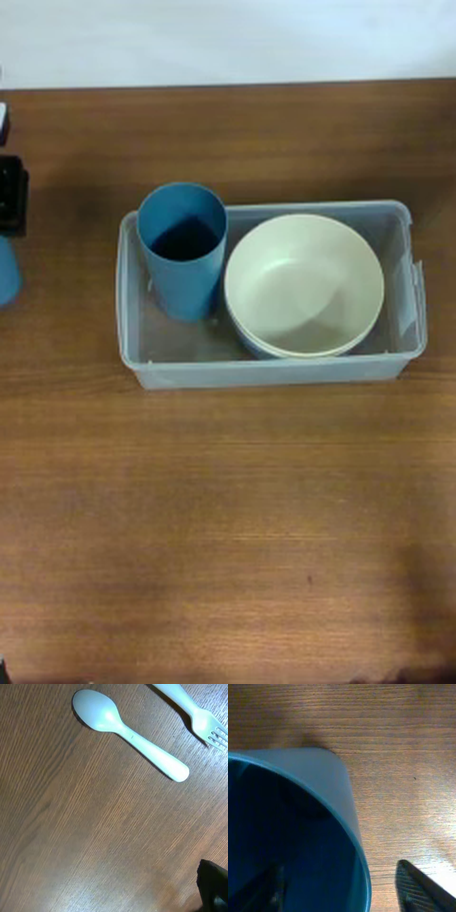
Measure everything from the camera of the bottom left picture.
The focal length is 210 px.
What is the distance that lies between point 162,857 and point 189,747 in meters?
0.162

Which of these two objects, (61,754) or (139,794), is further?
(139,794)

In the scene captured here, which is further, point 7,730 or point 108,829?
point 108,829

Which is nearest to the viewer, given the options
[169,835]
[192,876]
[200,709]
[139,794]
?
[200,709]

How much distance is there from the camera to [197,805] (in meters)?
0.289

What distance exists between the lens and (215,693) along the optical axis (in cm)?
23.4

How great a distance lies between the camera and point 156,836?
0.298 metres

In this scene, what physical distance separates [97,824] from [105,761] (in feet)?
0.278

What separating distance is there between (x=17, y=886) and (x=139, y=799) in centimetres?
22.1

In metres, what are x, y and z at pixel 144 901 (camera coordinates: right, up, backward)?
(0.050, -0.172, -0.349)

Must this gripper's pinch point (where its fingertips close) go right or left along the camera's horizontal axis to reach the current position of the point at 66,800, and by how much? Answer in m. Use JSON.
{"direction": "left", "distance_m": 0.048}

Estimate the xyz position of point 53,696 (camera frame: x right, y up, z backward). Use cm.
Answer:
(-6.3, 10.4, -20.3)

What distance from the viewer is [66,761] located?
0.761 ft

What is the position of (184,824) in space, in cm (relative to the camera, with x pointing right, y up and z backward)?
(9.5, -3.7, -29.8)

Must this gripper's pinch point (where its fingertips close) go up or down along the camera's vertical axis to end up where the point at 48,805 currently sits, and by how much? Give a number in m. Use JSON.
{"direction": "up", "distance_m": 0.025}

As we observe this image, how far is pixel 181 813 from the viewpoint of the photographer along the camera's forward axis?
0.290m

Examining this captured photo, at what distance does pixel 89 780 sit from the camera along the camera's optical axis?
0.246 m

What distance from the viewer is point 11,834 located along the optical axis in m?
0.256

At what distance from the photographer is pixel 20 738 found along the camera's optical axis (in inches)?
8.36

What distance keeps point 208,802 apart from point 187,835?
54 millimetres

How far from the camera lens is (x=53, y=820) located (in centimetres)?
25.9

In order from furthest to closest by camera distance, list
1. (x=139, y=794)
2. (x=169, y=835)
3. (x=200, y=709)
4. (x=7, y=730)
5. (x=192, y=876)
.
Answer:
(x=192, y=876), (x=169, y=835), (x=139, y=794), (x=200, y=709), (x=7, y=730)

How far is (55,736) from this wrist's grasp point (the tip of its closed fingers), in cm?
16.9

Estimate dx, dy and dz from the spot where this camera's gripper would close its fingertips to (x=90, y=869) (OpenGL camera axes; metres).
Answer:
(-0.023, -0.071, -0.208)

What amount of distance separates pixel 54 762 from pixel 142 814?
0.132 metres

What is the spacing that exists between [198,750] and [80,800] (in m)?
0.153

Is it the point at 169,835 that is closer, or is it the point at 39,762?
the point at 39,762
